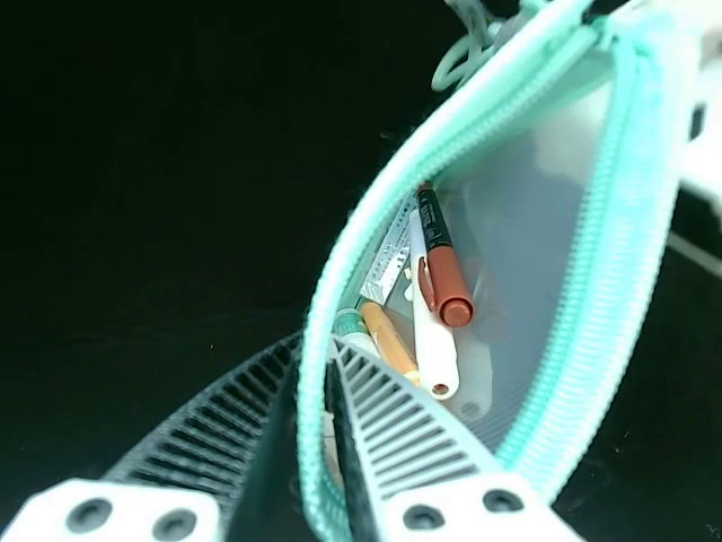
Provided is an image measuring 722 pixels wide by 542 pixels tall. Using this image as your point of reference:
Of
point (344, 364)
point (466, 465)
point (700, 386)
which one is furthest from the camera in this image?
point (700, 386)

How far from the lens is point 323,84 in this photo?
29.8cm

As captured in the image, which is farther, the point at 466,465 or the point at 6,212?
the point at 6,212

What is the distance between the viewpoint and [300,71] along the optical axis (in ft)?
0.985

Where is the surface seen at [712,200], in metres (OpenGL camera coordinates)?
(0.180, 0.037, -0.262)

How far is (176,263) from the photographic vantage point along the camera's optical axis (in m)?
0.310

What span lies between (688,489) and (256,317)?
253 mm

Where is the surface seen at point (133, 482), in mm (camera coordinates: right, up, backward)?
(-37, -34, -83)

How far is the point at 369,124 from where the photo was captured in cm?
29.4

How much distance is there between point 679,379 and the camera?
268mm

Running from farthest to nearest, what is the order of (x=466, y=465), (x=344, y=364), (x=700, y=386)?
(x=700, y=386) > (x=344, y=364) > (x=466, y=465)

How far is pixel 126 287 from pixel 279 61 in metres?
0.165

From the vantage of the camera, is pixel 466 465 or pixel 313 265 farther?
pixel 313 265

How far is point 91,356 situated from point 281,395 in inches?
10.17

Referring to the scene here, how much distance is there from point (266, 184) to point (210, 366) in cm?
11.4

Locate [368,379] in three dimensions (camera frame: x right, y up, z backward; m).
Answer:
(0.002, -0.024, -0.113)

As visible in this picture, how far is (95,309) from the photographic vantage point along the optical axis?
12.51 inches

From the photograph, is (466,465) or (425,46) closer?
(466,465)

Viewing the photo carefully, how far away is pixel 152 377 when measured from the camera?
31.2 cm

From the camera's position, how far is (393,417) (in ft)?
0.331

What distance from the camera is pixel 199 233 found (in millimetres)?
308

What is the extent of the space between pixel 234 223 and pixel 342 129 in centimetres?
8.5

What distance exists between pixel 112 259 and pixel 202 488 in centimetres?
26.9
